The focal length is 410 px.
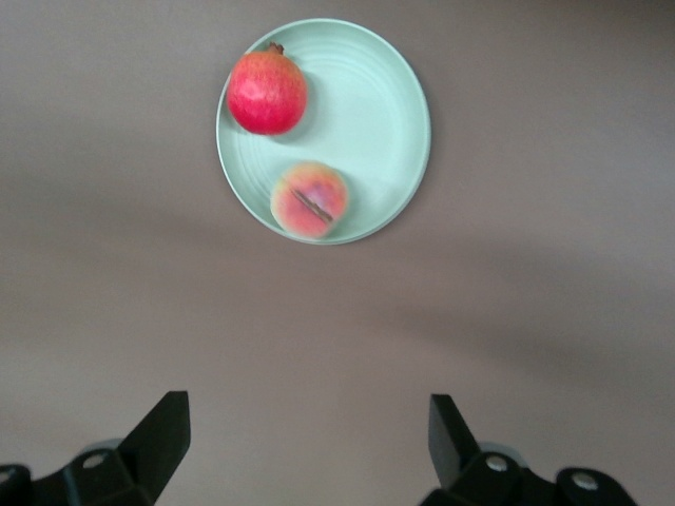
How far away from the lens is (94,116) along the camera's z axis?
1.588 feet

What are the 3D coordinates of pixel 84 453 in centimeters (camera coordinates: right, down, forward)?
(-6.7, 5.2, 10.6)

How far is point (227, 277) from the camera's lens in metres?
0.51

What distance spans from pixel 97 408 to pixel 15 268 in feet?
0.76

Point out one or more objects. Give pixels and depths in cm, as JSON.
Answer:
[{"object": "green plate", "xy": [390, 116], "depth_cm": 43.3}]

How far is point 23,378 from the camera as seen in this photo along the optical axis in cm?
60.2

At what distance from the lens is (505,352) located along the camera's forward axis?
0.48m

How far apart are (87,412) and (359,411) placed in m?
0.41

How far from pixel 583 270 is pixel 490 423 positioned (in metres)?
0.22

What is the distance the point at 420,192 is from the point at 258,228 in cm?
19.4

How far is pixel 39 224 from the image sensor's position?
0.53m

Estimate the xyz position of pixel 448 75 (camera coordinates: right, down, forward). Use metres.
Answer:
(0.112, -0.185, 0.419)

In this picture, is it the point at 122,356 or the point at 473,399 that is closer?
the point at 473,399

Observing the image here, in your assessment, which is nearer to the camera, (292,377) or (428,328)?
(428,328)

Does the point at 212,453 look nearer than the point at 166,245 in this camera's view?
No

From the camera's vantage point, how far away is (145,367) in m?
0.57

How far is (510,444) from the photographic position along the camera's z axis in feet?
1.69

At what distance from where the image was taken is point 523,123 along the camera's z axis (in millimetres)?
421
